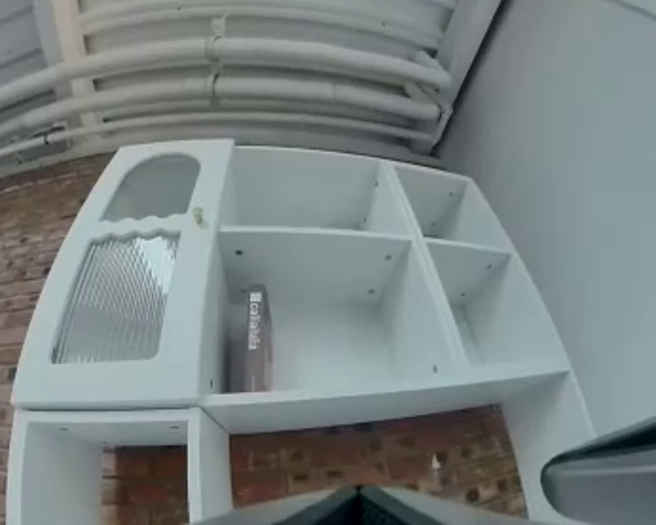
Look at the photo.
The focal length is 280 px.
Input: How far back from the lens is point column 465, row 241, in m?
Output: 0.844
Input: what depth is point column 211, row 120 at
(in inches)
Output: 49.9
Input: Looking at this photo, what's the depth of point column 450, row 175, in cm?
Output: 85.1
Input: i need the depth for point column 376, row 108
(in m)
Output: 1.288
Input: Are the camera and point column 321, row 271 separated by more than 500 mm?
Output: Yes.
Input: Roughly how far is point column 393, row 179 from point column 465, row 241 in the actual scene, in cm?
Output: 30.2
